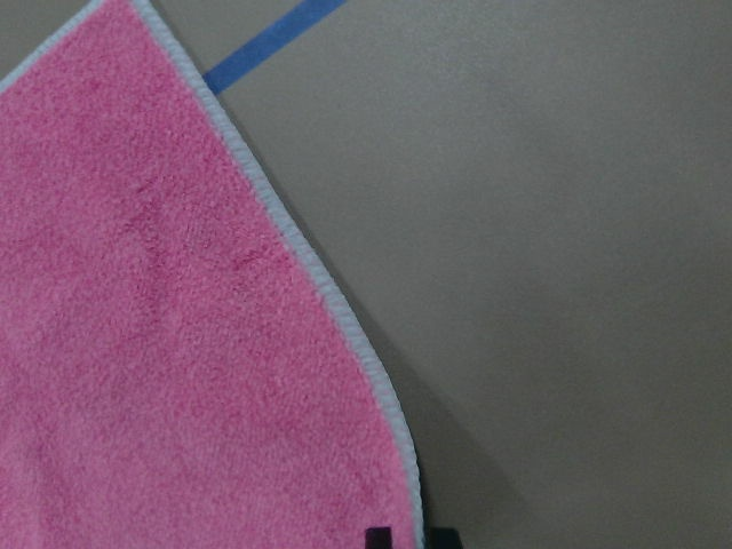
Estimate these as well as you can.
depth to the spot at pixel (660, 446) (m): 0.152
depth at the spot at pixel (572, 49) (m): 0.167
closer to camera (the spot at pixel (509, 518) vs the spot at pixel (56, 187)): spot at pixel (509, 518)
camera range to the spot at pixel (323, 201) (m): 0.183
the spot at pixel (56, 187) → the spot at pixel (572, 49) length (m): 0.197
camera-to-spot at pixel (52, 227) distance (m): 0.208
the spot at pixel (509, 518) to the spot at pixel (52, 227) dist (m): 0.197
